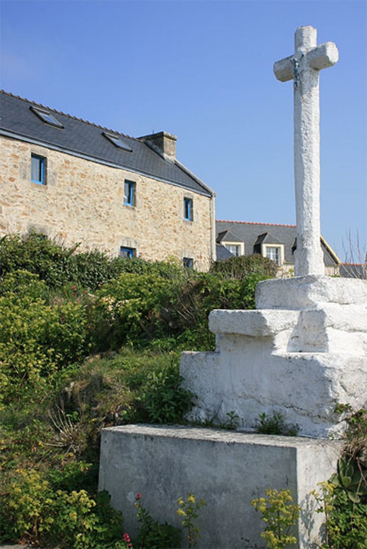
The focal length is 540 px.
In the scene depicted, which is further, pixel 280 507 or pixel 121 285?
pixel 121 285

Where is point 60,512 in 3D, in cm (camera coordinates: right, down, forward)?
(-96, 185, 422)

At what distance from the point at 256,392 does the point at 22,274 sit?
10354mm

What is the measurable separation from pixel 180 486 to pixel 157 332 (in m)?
3.67

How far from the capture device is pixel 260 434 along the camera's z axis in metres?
4.29

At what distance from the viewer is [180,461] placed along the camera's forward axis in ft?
13.6

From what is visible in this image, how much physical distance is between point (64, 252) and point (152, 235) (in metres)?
5.70

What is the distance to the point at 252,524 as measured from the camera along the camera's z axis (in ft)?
12.2

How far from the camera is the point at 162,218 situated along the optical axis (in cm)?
2150

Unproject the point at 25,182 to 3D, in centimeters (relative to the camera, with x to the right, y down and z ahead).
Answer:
(-479, -278, 1653)

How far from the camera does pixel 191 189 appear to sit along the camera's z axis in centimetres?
2289

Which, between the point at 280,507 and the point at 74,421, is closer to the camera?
the point at 280,507

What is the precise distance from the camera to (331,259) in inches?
1318

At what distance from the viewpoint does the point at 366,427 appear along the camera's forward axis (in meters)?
4.08

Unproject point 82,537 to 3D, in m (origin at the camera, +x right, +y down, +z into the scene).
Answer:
(-0.75, 1.96, 4.05)

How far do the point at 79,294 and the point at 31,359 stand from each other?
4024 mm

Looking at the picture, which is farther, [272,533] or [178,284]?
[178,284]

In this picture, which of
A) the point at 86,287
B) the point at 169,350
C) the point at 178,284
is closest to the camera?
the point at 169,350

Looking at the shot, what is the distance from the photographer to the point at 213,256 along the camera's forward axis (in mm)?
23641

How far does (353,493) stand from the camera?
386 centimetres

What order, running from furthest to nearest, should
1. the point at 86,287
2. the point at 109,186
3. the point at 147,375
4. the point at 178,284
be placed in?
the point at 109,186 → the point at 86,287 → the point at 178,284 → the point at 147,375

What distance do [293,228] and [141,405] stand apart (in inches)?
1320

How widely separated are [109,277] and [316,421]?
1325 centimetres
